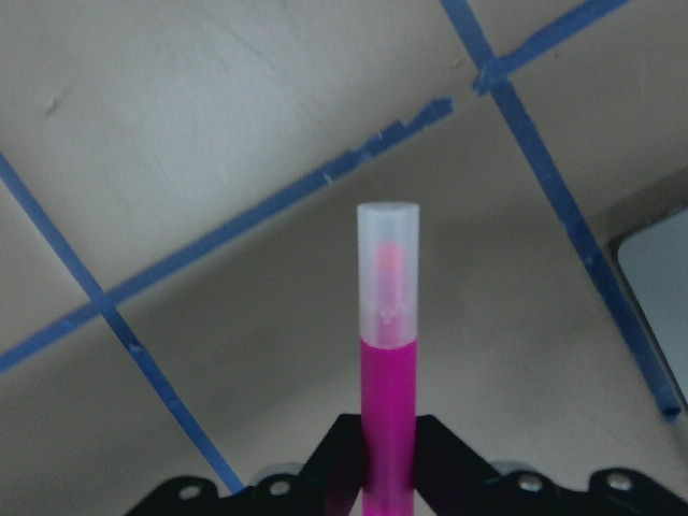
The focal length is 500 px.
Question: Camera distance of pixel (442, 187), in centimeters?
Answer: 24.7 cm

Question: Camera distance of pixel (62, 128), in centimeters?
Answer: 26.5 cm

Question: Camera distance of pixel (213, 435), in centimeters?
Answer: 29.7 cm

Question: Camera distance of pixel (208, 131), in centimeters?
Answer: 25.5 cm

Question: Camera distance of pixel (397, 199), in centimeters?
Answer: 25.1 cm

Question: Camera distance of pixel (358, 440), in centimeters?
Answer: 13.7 cm

